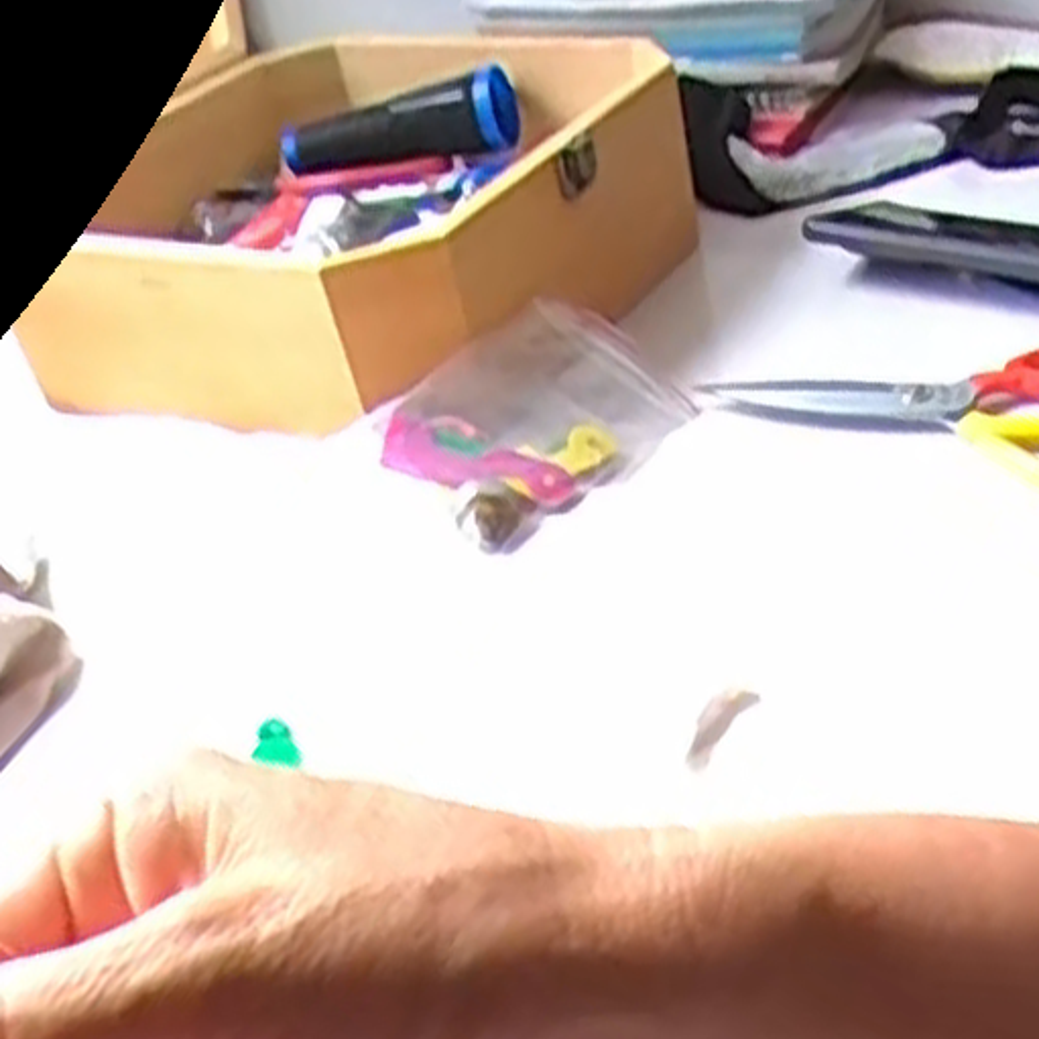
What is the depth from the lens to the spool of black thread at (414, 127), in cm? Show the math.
Edges: (285, 169), (518, 99)
Physical span across the view ≈ 11.5 cm
Span in pixels = √((518 − 285)² + (169 − 99)²) = 243 px
Focal length ≈ 1470 px
Distance = focal length × physical span / span in pixels = 1470 × 11.5 / 243 = 69.6 cm
